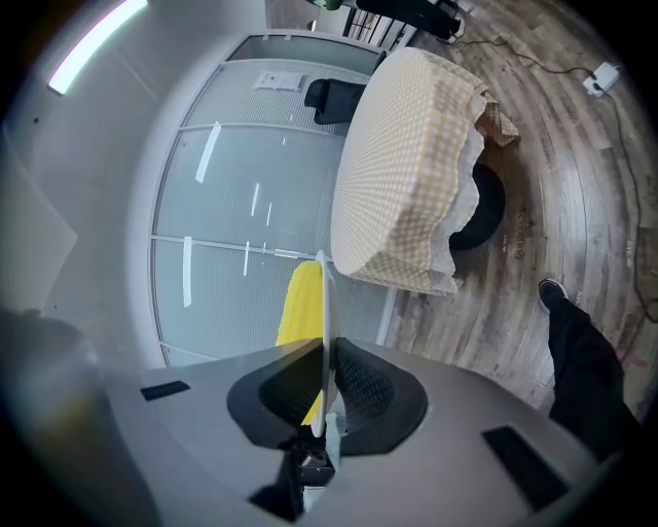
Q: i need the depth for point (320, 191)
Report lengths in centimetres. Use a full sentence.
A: From where the picture was taken, point (320, 191) is about 114.1 centimetres away.
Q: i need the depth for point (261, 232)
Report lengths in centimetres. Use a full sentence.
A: From where the picture was taken, point (261, 232) is about 110.0 centimetres away.
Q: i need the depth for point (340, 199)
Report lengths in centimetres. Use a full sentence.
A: From where the picture was taken, point (340, 199) is about 83.4 centimetres away.
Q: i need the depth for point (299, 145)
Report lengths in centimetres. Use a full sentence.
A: From where the picture was taken, point (299, 145) is about 106.2 centimetres away.
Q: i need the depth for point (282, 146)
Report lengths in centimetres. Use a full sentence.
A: From where the picture was taken, point (282, 146) is about 103.9 centimetres away.
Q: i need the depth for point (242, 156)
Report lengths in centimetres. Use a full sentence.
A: From where the picture was taken, point (242, 156) is about 99.2 centimetres away.
